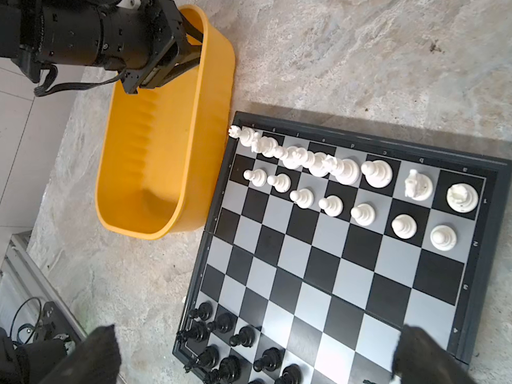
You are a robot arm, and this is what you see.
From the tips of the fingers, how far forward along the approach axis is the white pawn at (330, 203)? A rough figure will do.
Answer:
Around 17 cm forward.
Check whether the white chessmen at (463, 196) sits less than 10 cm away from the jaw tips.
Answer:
no
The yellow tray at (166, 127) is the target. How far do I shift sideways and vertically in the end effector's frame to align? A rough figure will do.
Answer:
The alignment correction needed for the yellow tray at (166, 127) in the gripper's frame is 12 cm left and 11 cm down.
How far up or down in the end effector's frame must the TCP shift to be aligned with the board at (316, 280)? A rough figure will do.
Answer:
The gripper's vertical error to the board at (316, 280), expressed in its own frame, is 14 cm down.
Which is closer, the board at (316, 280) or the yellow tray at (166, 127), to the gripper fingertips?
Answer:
Should be the board.
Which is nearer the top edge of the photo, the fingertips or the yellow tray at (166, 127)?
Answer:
The yellow tray at (166, 127) is closer to the top edge than the fingertips.
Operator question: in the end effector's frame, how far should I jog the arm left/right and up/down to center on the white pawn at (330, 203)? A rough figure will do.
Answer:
In the gripper's own frame, pointing the fingers straight at the white pawn at (330, 203) calls for a shift of 6 cm right and 8 cm down.
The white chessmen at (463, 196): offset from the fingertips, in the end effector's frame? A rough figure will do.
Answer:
Go 14 cm right, 5 cm down and 13 cm forward.
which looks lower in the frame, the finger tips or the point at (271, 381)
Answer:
The point at (271, 381) is lower in the frame.
